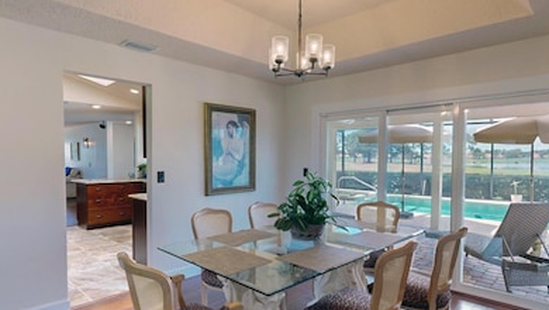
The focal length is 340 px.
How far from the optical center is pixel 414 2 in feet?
9.95

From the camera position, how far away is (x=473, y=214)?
10.7 feet

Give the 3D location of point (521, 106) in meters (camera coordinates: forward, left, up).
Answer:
(3.01, -2.20, 0.42)

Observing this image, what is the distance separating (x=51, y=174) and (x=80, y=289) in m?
1.29

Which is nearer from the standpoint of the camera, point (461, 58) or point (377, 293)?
point (377, 293)

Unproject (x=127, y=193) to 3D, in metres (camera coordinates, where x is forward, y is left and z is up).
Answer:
(6.42, 2.81, -0.76)

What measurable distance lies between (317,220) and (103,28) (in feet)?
7.50

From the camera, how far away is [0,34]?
8.42 ft

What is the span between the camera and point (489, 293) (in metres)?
3.10

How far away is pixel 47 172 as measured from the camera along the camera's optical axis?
2783 mm

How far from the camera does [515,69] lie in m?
2.98

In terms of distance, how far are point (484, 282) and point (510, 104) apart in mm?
1711

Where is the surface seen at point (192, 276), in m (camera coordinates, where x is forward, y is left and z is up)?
(3.82, 0.95, -1.41)

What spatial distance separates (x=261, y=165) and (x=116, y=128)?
639 centimetres

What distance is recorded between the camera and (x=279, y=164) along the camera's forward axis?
4.80 meters

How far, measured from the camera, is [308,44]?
249cm

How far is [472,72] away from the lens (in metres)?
3.21

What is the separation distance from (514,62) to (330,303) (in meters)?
2.66

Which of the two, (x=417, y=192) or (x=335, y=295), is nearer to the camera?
(x=335, y=295)

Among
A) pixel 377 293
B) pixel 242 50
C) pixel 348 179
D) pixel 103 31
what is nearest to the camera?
pixel 377 293

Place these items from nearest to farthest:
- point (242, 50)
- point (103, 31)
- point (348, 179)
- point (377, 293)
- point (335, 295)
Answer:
point (377, 293)
point (335, 295)
point (103, 31)
point (242, 50)
point (348, 179)

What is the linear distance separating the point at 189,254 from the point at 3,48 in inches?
83.3

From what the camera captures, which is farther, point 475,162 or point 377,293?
point 475,162
